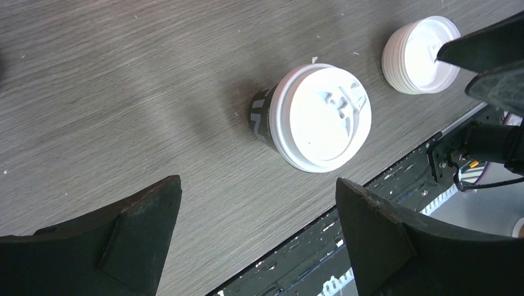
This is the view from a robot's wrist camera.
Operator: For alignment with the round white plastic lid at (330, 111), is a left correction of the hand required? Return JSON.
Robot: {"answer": false}
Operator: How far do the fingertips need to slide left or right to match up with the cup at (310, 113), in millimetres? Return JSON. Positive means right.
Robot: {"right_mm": 39}
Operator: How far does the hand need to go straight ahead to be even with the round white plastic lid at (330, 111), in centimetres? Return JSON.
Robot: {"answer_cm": 7.7}
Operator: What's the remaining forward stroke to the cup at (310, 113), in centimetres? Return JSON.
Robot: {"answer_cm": 6.9}
